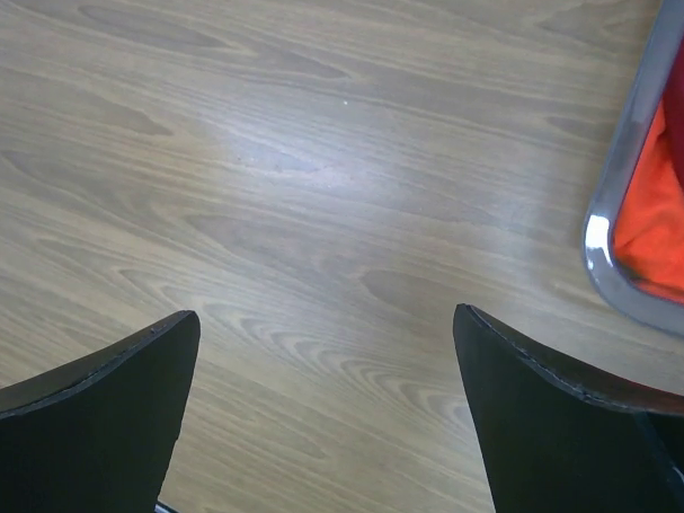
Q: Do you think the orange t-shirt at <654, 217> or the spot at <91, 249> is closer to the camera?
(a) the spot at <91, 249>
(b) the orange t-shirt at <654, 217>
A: (b)
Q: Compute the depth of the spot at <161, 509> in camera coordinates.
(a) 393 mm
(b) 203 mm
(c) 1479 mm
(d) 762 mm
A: (a)
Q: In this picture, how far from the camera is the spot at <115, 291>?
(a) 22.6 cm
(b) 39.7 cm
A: (b)
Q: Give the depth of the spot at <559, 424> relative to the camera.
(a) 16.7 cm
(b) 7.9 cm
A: (b)
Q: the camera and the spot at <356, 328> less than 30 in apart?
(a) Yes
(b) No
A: (a)
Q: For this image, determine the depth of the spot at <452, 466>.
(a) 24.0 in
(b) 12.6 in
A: (b)
